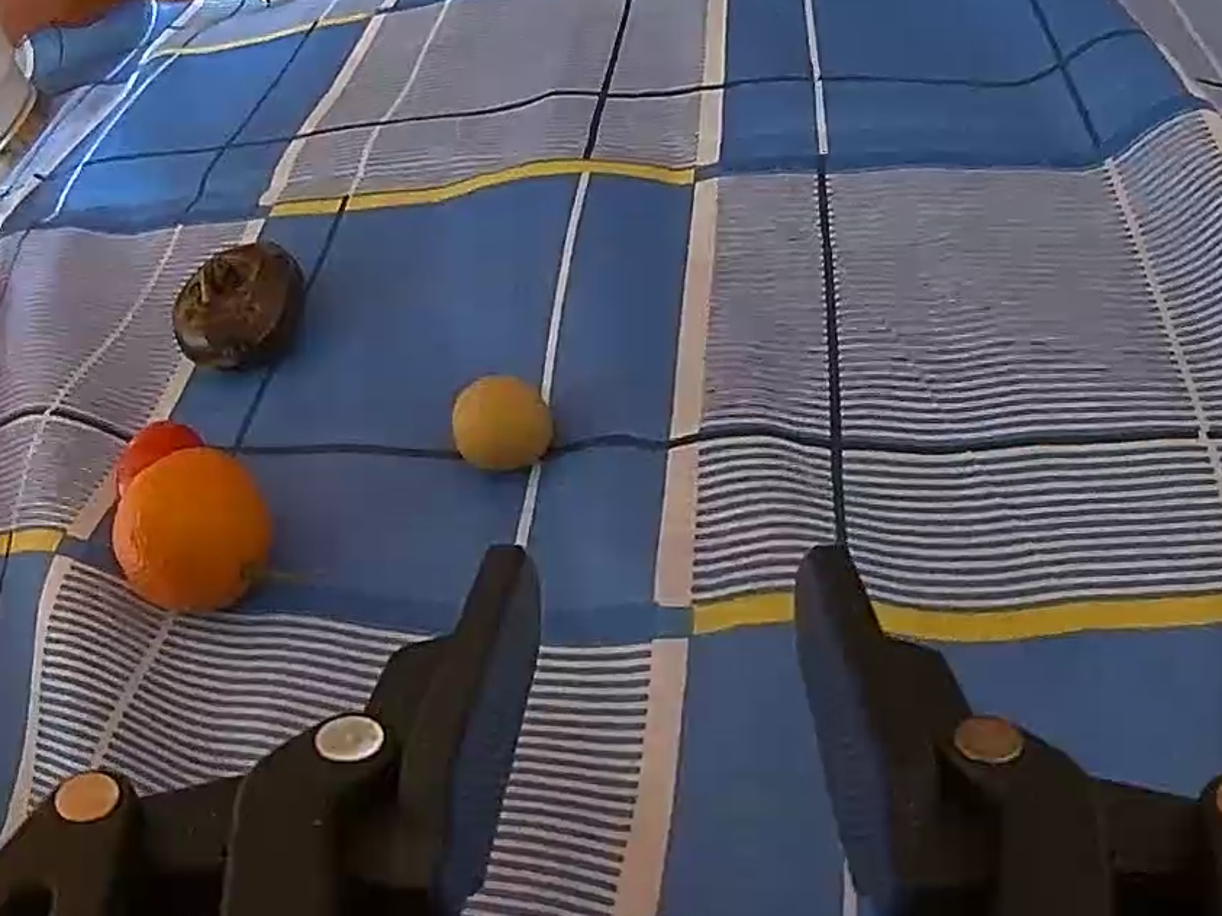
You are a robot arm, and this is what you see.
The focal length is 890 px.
Q1. Which way would a fan aimed from the orange at (194, 526) at the small yellow fruit at (502, 429) push the air, right or left as seen by the camera?
A1. right

Q2. If sunlight bounced off a mirror at the orange at (194, 526) and landed on the small yellow fruit at (502, 429), which way in the frame would the reflected light travel, left or right?
A2. right

